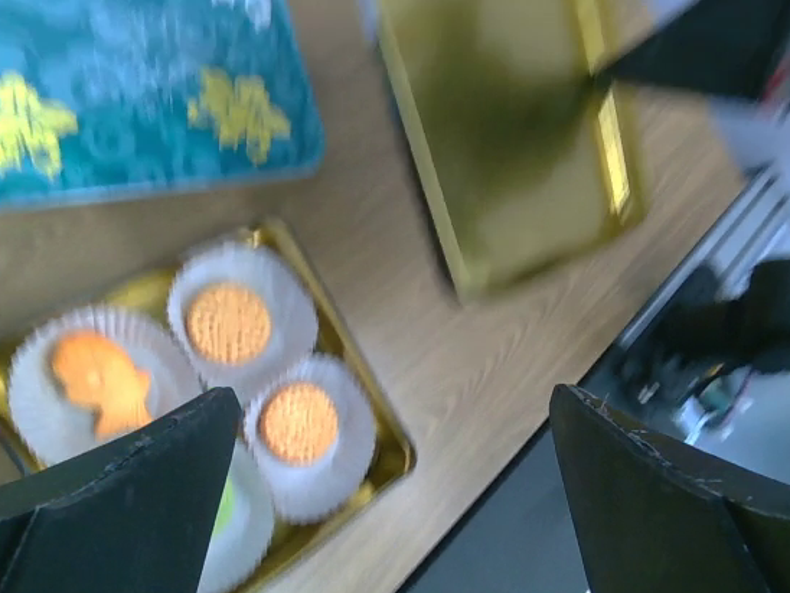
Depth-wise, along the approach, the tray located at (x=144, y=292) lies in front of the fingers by 14 cm.
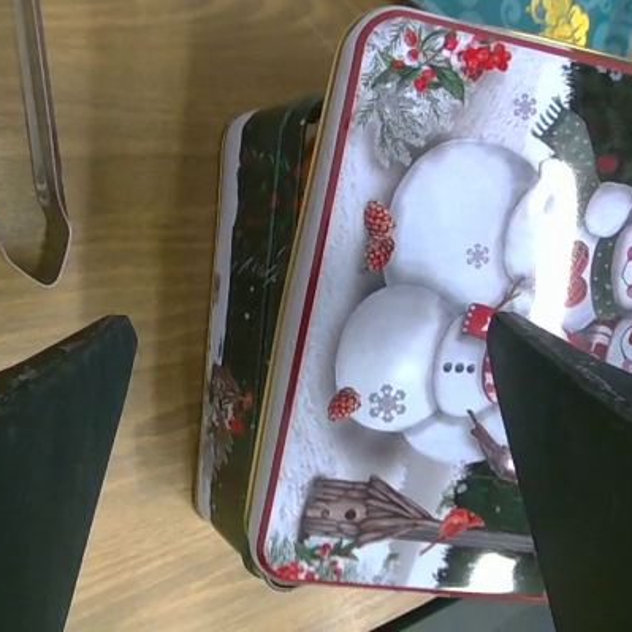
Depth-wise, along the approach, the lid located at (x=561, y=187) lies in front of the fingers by 4 cm.
